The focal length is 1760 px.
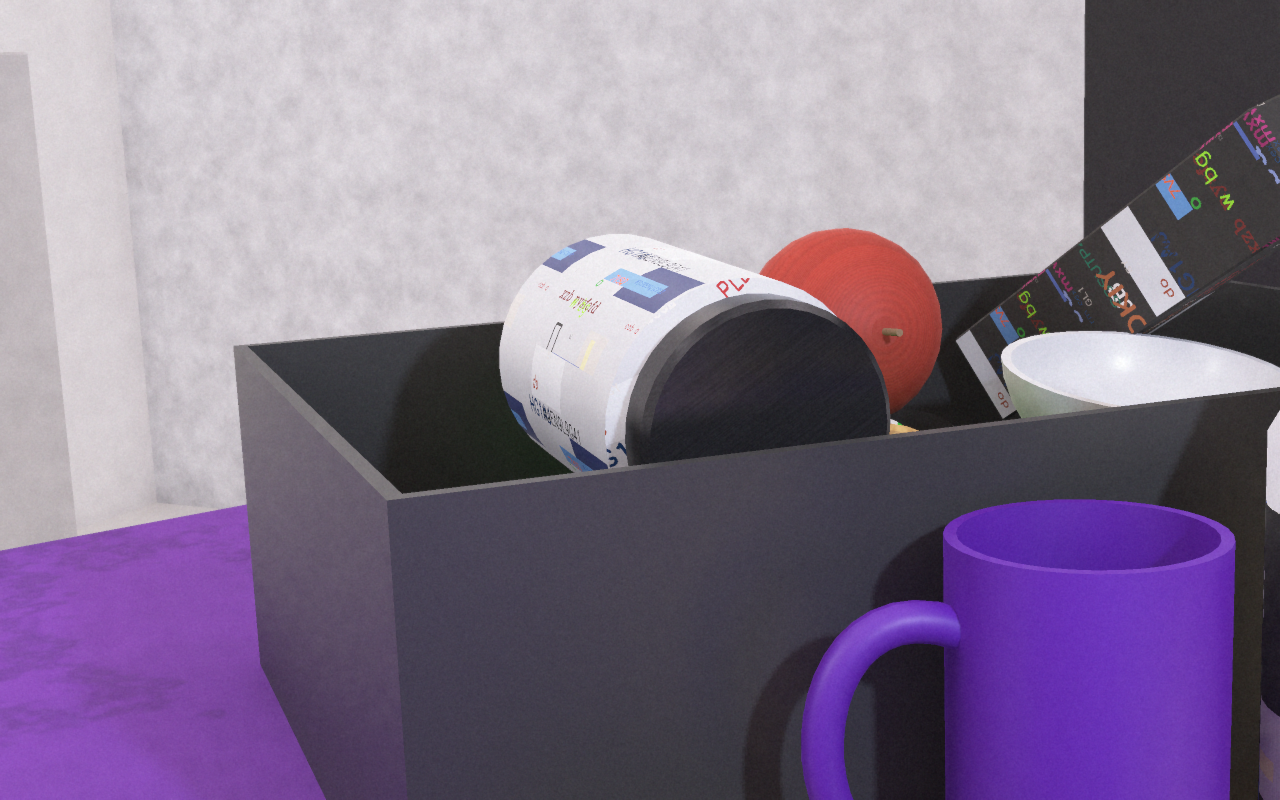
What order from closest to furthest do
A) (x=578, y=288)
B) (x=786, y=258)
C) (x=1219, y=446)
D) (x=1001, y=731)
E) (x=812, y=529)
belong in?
(x=1001, y=731) < (x=812, y=529) < (x=1219, y=446) < (x=578, y=288) < (x=786, y=258)

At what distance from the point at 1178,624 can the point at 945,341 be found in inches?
13.91

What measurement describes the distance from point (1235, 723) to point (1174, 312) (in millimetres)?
181

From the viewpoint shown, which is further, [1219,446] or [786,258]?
[786,258]

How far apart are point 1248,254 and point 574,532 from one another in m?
0.266

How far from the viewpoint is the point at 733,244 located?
334.1 cm

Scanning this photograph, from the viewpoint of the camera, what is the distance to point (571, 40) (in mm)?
3420

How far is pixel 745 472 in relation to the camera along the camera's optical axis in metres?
0.423

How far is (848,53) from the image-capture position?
10.390 ft

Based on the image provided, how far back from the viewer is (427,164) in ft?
11.897

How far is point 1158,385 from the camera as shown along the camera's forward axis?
0.613 meters

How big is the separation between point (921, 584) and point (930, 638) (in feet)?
0.135

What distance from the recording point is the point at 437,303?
3.678 metres

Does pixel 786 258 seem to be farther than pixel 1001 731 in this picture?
Yes

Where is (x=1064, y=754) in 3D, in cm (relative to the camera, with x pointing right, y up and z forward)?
(9.4, -7.8, 39.0)

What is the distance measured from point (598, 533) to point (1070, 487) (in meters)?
0.129

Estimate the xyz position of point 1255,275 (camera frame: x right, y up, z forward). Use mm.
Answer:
(407, 82, 1166)

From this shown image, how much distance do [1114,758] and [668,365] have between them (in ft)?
0.460

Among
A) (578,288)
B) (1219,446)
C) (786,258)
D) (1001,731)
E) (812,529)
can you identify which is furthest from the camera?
(786,258)

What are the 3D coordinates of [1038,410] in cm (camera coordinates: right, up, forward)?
(12.6, -0.3, 55.6)

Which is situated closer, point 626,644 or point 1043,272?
point 626,644

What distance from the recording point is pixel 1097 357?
2.024 feet

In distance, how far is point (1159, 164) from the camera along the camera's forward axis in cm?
121.5
